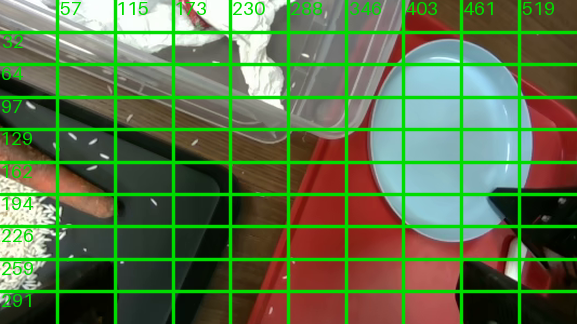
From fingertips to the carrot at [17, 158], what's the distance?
201 millimeters
